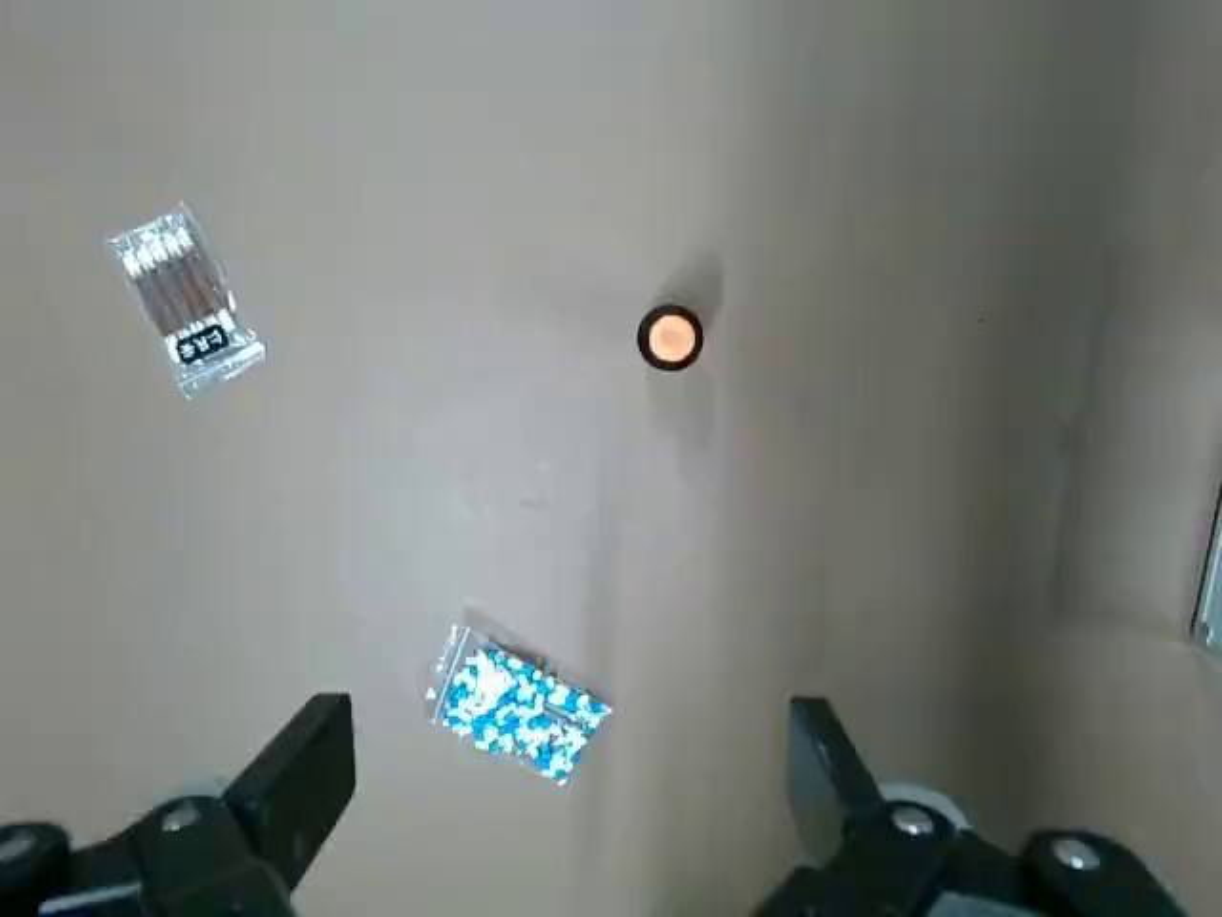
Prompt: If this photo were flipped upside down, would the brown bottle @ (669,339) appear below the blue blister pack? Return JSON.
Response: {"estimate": "yes"}

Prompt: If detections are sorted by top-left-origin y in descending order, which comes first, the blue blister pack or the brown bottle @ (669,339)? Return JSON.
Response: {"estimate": "the blue blister pack"}

